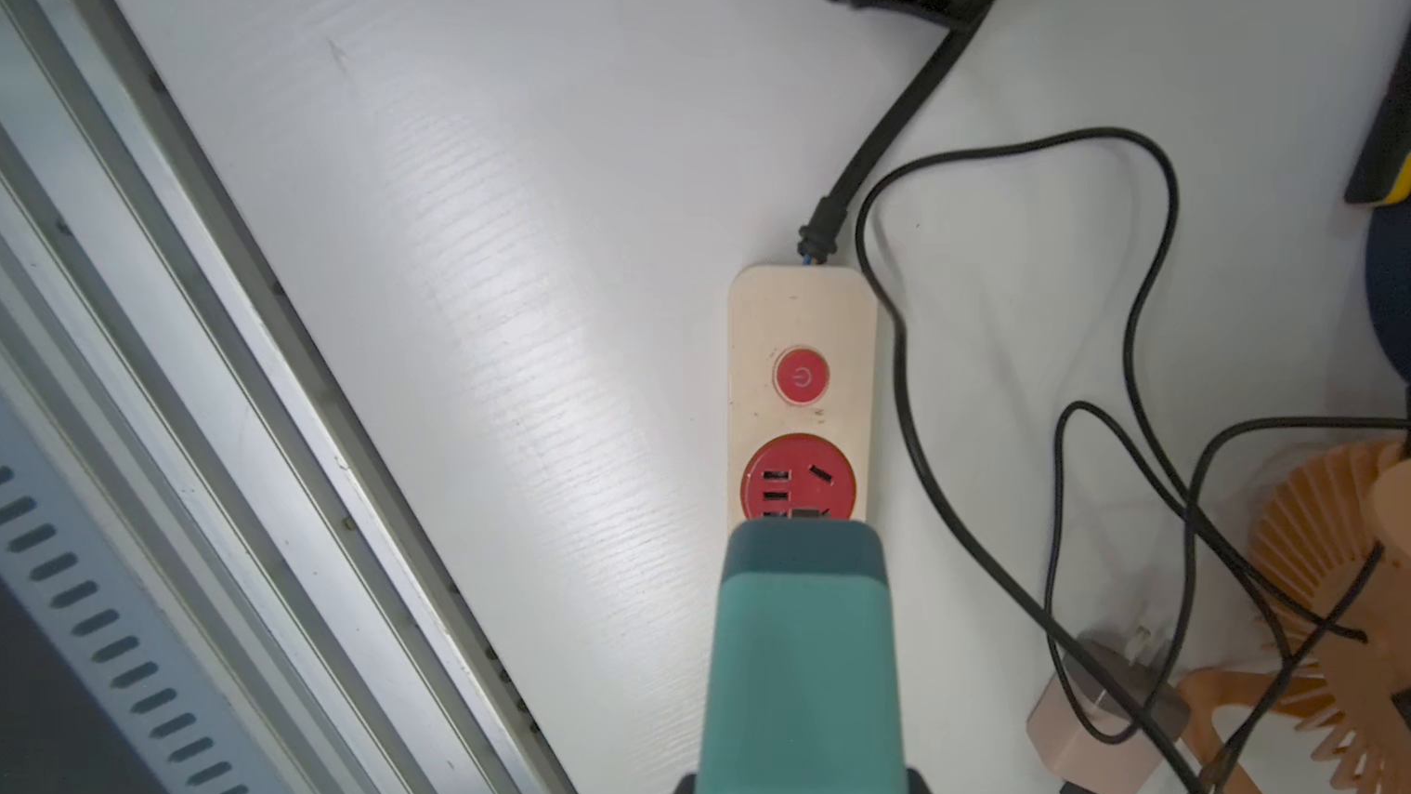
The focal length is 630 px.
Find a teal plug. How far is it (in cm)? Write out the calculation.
Pixel: (804, 768)
Opposite edges: (705, 724), (900, 729)
Apparent size = sqrt((900 - 705)^2 + (729 - 724)^2) = 195 px
Real size: about 2.5 cm
Distance = focal length * real size / apparent size = 630 * 2.5 / 195 = 8.1 cm
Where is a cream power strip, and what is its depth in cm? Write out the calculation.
Pixel: (798, 310)
Opposite edges: (729, 393), (873, 393)
Apparent size = 873 - 729 = 144 px
Real size: about 4.5 cm
Distance = focal length * real size / apparent size = 630 * 4.5 / 144 = 19.7 cm
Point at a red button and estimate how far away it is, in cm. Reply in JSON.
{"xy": [804, 364], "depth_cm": 19.5}
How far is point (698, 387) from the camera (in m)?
0.220
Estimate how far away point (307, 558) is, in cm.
22.8
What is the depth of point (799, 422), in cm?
19.8
